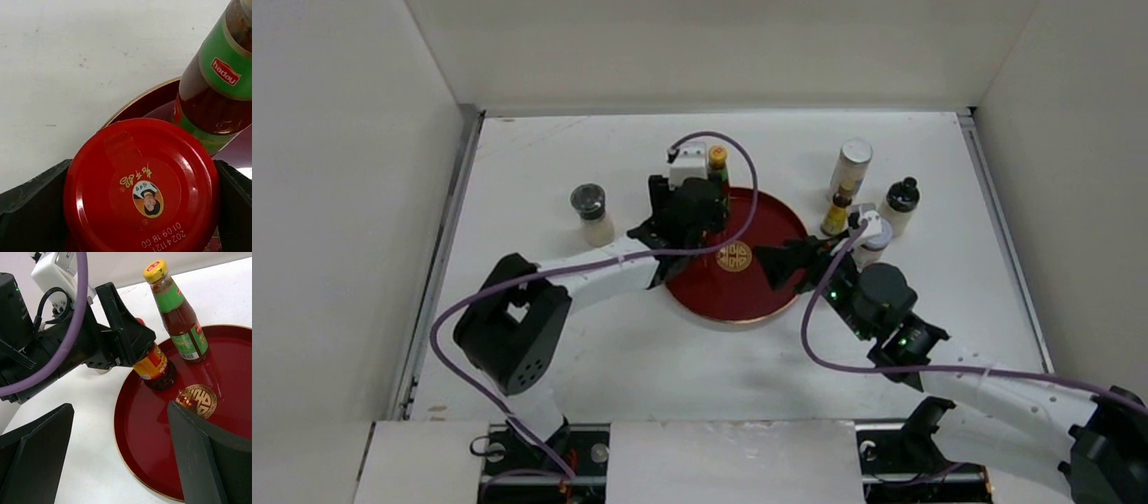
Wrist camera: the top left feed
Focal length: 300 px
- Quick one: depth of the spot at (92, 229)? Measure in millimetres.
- 105 millimetres
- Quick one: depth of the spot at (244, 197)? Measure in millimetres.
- 89 millimetres
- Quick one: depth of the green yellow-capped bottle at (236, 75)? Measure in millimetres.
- 127 millimetres
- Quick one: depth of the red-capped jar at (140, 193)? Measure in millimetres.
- 112 millimetres
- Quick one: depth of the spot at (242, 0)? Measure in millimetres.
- 102 millimetres
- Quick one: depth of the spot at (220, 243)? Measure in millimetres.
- 91 millimetres
